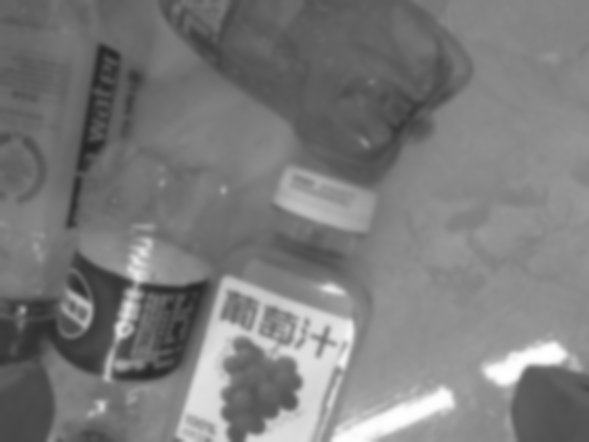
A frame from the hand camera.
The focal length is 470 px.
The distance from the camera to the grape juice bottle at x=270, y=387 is 18.3 cm.
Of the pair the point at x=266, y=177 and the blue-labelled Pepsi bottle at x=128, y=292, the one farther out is the point at x=266, y=177.
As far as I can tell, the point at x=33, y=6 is 17.2 cm from the camera.
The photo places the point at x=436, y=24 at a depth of 15.2 cm.
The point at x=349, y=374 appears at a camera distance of 18.2 cm.
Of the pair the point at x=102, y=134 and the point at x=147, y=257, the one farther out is the point at x=102, y=134.
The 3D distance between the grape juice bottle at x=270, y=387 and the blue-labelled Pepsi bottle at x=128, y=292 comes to 6.6 cm.
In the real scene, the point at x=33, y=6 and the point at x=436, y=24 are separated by 14.8 cm, point to point.
